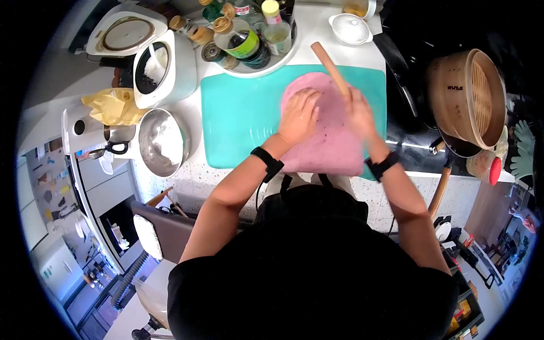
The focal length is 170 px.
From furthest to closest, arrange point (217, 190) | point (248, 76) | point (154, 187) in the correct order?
point (154, 187)
point (248, 76)
point (217, 190)

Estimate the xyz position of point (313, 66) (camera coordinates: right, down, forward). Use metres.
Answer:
(0.093, -0.305, 0.444)

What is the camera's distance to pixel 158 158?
56.2 centimetres

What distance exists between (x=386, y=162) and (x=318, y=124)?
240 millimetres

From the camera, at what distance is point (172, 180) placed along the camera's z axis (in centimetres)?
162.1

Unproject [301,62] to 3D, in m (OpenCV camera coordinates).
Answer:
(0.056, -0.319, 0.443)

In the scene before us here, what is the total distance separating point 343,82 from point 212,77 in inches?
16.04

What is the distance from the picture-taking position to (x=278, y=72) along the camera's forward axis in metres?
0.47

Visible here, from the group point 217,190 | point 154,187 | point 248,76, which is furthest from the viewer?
point 154,187

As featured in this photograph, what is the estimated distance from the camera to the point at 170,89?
1.240ft

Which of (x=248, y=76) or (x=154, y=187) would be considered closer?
(x=248, y=76)

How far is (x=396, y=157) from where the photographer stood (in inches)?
12.93

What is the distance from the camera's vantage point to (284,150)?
16.00 inches

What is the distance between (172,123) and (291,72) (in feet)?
1.59

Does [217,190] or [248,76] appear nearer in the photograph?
[217,190]

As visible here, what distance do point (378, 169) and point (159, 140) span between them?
77.8 cm

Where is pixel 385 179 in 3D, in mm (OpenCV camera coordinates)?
(226, 20, 332)

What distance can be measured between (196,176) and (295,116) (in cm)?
149.5

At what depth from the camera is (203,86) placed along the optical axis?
0.50 m

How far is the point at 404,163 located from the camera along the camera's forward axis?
496mm

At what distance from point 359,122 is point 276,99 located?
0.26 m

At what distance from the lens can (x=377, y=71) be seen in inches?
16.85
